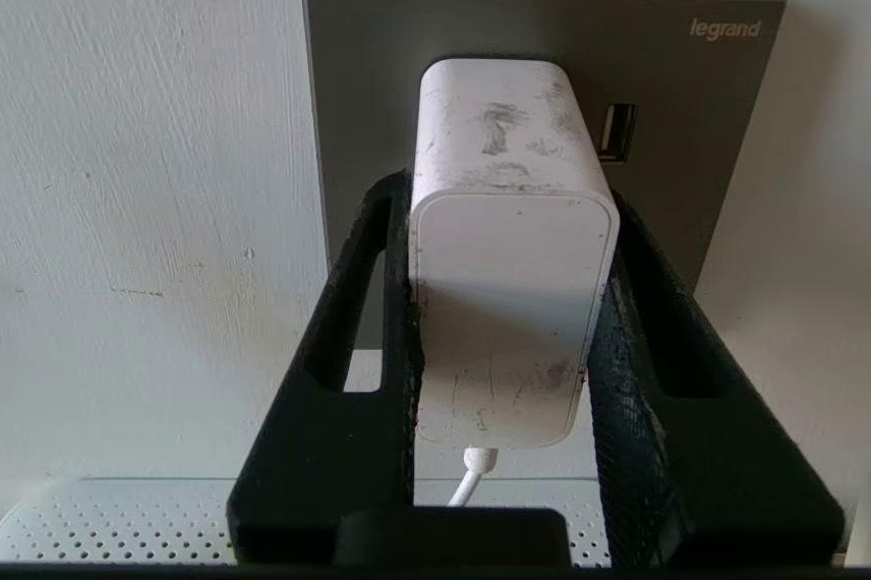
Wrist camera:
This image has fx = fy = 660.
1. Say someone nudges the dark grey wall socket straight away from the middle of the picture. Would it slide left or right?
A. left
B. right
B. right
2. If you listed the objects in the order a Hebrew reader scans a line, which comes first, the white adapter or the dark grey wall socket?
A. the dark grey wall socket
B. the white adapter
A. the dark grey wall socket
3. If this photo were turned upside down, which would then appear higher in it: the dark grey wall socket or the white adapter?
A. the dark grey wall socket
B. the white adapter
B. the white adapter
